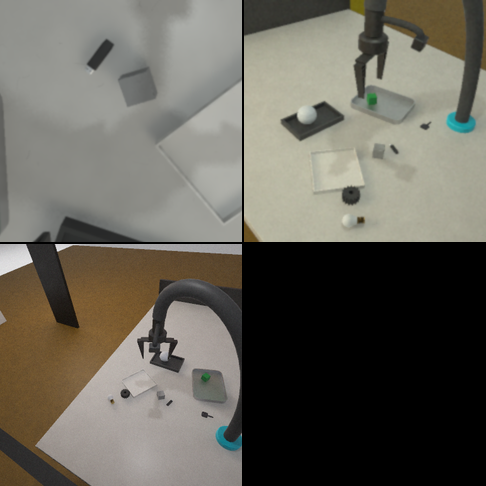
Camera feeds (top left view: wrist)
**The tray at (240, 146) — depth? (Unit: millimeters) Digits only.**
363

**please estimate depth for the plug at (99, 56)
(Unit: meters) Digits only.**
0.355

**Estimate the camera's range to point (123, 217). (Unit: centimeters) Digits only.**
41.8

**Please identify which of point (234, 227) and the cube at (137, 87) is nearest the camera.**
cube at (137, 87)

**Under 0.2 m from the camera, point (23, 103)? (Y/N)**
N

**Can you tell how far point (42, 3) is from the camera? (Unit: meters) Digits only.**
0.356

